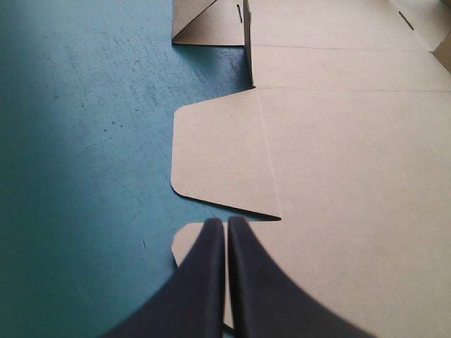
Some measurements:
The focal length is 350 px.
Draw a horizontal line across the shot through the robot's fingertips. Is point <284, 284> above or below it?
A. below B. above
A
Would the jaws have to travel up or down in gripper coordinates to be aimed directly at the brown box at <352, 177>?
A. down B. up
A
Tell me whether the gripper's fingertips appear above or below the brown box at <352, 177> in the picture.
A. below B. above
A
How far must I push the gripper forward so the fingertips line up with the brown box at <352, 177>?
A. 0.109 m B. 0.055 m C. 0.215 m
C
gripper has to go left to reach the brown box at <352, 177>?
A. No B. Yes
A
